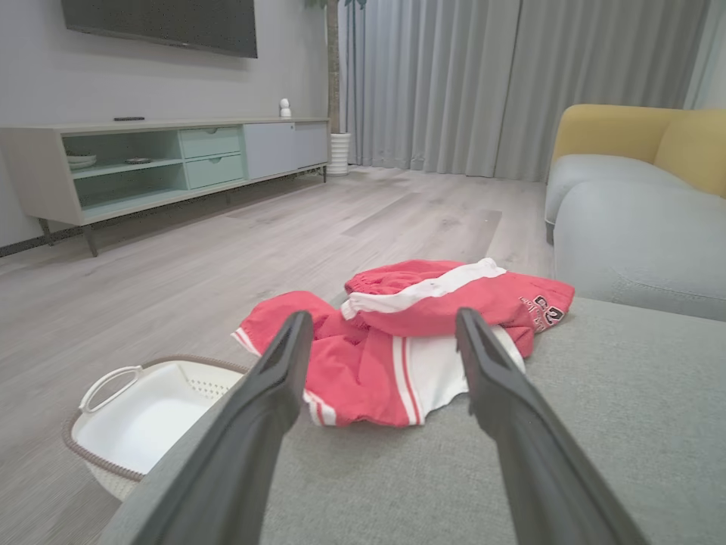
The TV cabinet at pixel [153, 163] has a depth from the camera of 1.8 m.
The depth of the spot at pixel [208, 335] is 1.1 m.
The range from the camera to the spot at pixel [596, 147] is 2.5 m.
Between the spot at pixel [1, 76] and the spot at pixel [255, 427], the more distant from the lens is the spot at pixel [1, 76].
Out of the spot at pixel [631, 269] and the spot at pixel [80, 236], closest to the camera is the spot at pixel [631, 269].
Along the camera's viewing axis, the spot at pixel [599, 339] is 0.4 m out.
